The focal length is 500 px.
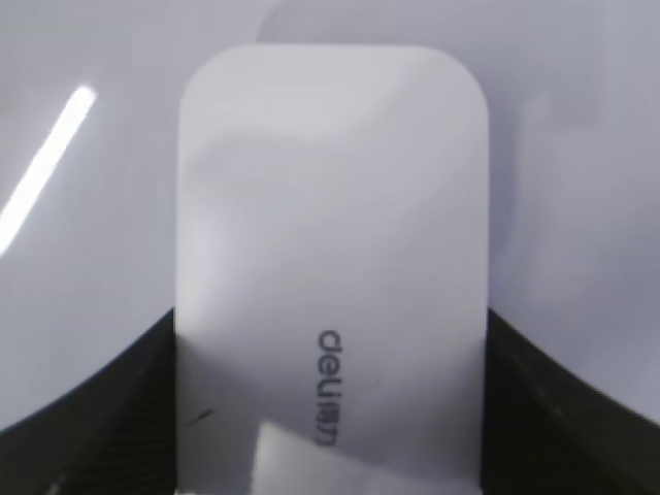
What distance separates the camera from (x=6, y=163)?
0.138 metres

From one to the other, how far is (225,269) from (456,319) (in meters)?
0.044

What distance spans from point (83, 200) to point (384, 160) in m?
0.089

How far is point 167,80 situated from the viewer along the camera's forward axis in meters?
0.133

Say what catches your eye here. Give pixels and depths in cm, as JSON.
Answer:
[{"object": "eraser", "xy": [330, 257], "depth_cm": 9.4}]

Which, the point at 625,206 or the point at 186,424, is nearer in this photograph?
the point at 186,424

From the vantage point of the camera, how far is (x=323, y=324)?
0.095m

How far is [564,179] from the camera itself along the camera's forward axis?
0.130 metres

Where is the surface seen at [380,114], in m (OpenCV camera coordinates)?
(0.009, -0.021, 0.094)

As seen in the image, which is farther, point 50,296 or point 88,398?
point 50,296

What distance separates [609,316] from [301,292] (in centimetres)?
8.5

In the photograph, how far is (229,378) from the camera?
95 mm

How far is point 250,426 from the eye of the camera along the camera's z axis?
0.315 ft

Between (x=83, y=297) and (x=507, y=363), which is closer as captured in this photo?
(x=507, y=363)

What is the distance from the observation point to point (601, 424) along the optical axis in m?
0.072

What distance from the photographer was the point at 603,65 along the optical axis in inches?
4.99

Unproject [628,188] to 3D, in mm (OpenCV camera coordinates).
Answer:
(75, -10, 129)

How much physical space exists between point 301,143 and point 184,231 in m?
0.028
